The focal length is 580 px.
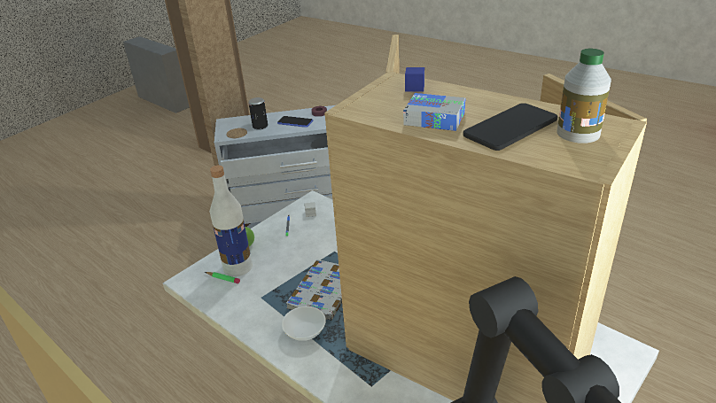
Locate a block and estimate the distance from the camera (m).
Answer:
(415,79), 1.008 m

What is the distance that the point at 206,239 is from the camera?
2.721 meters

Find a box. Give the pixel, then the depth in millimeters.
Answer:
(434, 112), 888 millimeters

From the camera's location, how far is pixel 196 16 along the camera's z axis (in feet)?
7.625

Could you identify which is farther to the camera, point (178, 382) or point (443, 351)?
point (178, 382)

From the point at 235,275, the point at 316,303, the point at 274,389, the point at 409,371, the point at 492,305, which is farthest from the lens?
the point at 274,389

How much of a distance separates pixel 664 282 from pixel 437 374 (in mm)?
1590

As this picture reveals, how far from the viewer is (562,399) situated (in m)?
0.733

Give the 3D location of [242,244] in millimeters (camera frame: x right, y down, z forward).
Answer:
(-289, 109, 1461)

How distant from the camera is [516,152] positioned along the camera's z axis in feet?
2.709

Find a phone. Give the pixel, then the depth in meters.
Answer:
(509, 126), 0.876 meters

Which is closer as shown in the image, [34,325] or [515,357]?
[515,357]

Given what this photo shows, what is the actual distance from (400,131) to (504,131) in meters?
0.157

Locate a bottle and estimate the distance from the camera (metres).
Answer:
(229,228), 1.415 metres

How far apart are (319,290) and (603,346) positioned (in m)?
0.646

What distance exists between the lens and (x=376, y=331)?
3.889 feet

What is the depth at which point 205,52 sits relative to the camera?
241.3cm

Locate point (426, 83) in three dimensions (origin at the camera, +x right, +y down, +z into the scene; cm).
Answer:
(12.4, -21.2, 104.7)

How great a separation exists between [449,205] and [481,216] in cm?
5.4

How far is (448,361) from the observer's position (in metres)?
1.101

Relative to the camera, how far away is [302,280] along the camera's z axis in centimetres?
144.8
